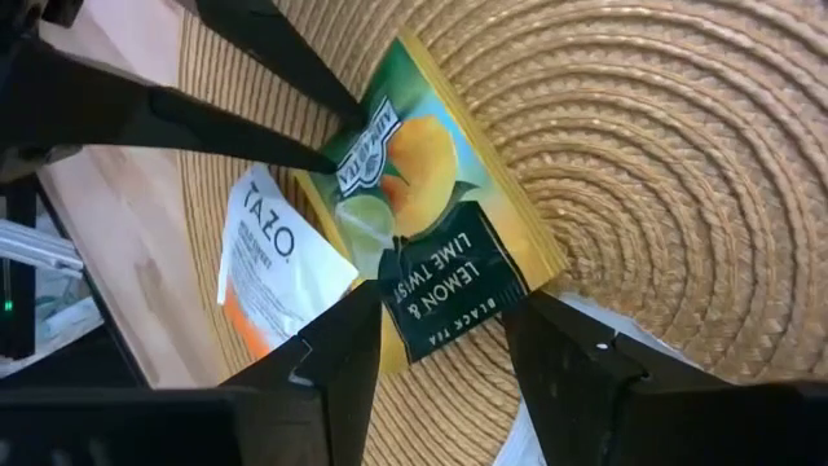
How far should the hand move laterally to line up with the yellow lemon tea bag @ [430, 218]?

Left by 0.6 centimeters.

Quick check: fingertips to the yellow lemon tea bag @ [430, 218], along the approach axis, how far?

0.8 centimeters.

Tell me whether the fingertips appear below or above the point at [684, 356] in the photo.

Above.

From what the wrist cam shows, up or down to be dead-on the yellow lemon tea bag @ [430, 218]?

Up.

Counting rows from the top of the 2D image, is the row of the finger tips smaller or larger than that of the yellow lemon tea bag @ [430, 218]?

Larger.

